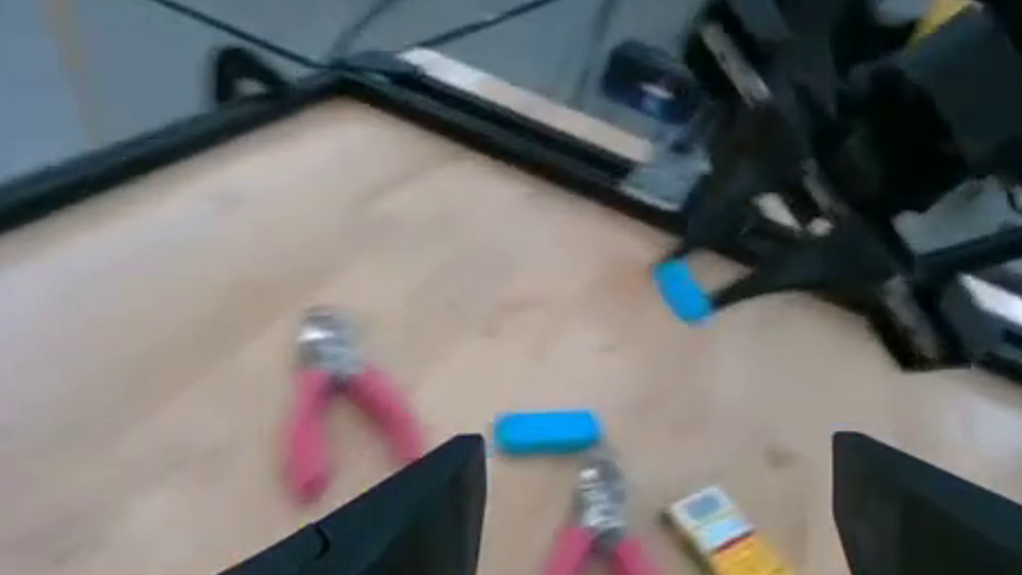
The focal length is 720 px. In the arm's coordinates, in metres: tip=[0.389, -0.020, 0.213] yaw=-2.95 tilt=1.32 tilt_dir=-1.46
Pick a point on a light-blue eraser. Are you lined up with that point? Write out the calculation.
Light-blue eraser: at (529, 432)
Going straight down, the gripper lands: below the picture
Error right in the picture ~ 0.015 m
Error up in the picture ~ 0.211 m
Picture right, in the arm's axes = (cos(yaw), sin(yaw)) = (cos(-2.95), sin(-2.95)) = (-0.982, -0.190)
Picture up, in the arm's axes = (-sin(yaw), cos(yaw)) = (0.190, -0.982)
Move = error right * picture right + error up * picture up = 0.015 * (-0.982, -0.190) + 0.211 * (0.190, -0.982) = (0.025, -0.210) m
New position = tip + move = (0.389, -0.020) + (0.025, -0.210) = (0.414, -0.230) m
Length of the move = sqrt(0.025**2 + (-0.210)**2) = 0.211 m
Lined up (within 0.02 m)? 0.211 >= 0.02, so no
